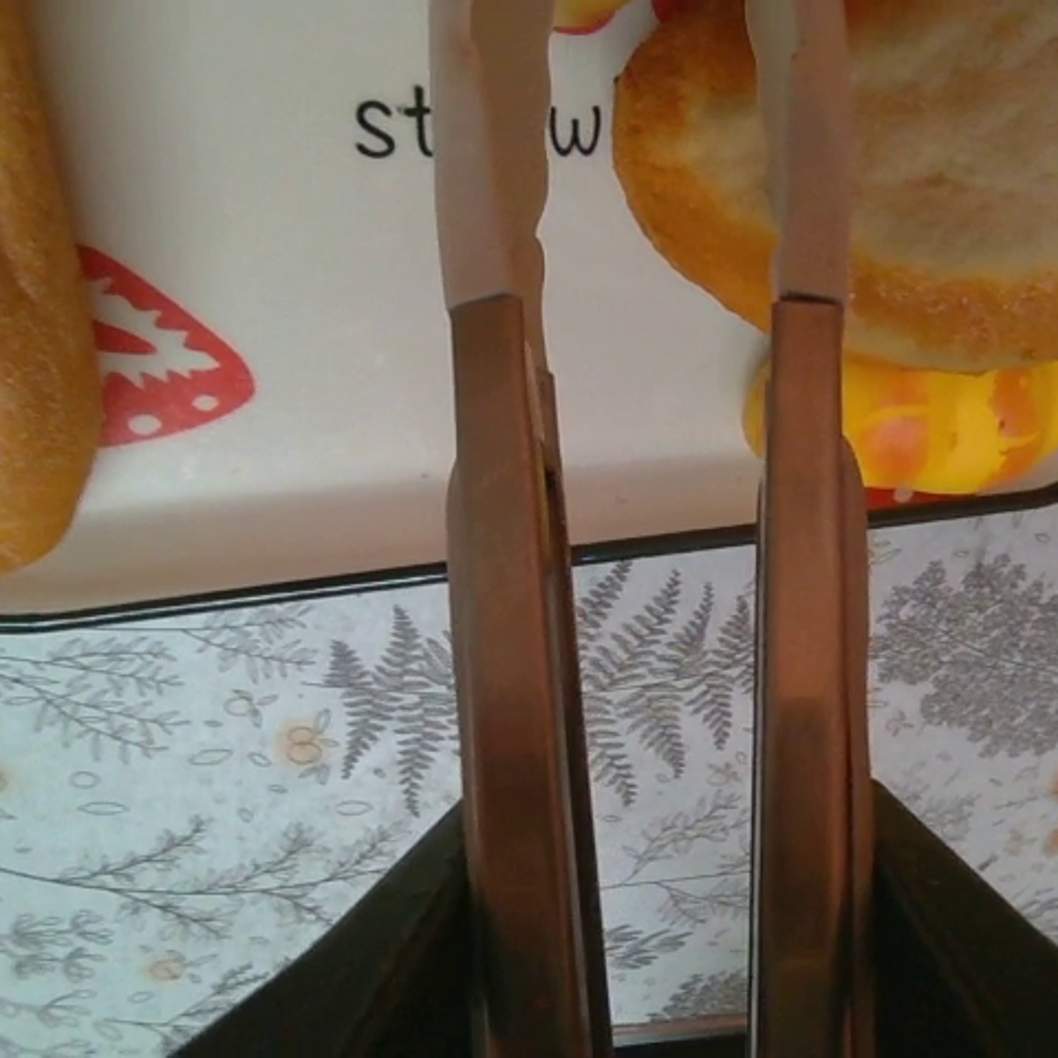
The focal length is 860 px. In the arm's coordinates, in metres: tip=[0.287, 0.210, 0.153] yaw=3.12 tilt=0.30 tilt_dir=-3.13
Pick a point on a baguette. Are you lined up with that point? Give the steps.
Baguette: at (3, 287)
Spot straight below the gripper: (494, 428)
Offset right in the image ≈ -0.080 m
Offset up in the image ≈ 0.048 m
Image right, in the arm's axes = (cos(yaw), sin(yaw)) = (cos(3.12), sin(3.12)) = (-1.000, 0.022)
Image up, in the arm's axes = (-sin(yaw), cos(yaw)) = (-0.022, -1.000)
Move = offset right × image right + offset up × image up = -0.080 × (-1.000, 0.022) + 0.048 × (-0.022, -1.000) = (0.079, -0.050) m
New position = tip + move = (0.287, 0.210) + (0.079, -0.050) = (0.366, 0.160) m
Distance to move = √(0.079² + (-0.050)²) = 0.093 m
Lined up (within 0.02 m)? 0.093 ≥ 0.02, so no
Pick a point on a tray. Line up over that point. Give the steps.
Tray: at (278, 444)
Spot straight below the gripper: (494, 428)
Offset right in the image ≈ -0.051 m
Offset up in the image ≈ 0.003 m
Image right, in the arm's axes = (cos(yaw), sin(yaw)) = (cos(3.12), sin(3.12)) = (-1.000, 0.022)
Image up, in the arm's axes = (-sin(yaw), cos(yaw)) = (-0.022, -1.000)
Move = offset right × image right + offset up × image up = -0.051 × (-1.000, 0.022) + 0.003 × (-0.022, -1.000) = (0.051, -0.004) m
New position = tip + move = (0.287, 0.210) + (0.051, -0.004) = (0.338, 0.206) m
Distance to move = √(0.051² + (-0.004)²) = 0.051 m
Lined up to begin with (within 0.02 m)? 0.051 ≥ 0.02, so no
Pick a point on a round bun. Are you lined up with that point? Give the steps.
Round bun: at (1003, 153)
Spot straight below the gripper: (494, 428)
Offset right in the image ≈ 0.085 m
Offset up in the image ≈ 0.064 m
Image right, in the arm's axes = (cos(yaw), sin(yaw)) = (cos(3.12), sin(3.12)) = (-1.000, 0.022)
Image up, in the arm's axes = (-sin(yaw), cos(yaw)) = (-0.022, -1.000)
Move = offset right × image right + offset up × image up = 0.085 × (-1.000, 0.022) + 0.064 × (-0.022, -1.000) = (-0.086, -0.062) m
New position = tip + move = (0.287, 0.210) + (-0.086, -0.062) = (0.201, 0.148) m
Distance to move = √((-0.086)² + (-0.062)²) = 0.106 m
Lined up (within 0.02 m)? 0.106 ≥ 0.02, so no
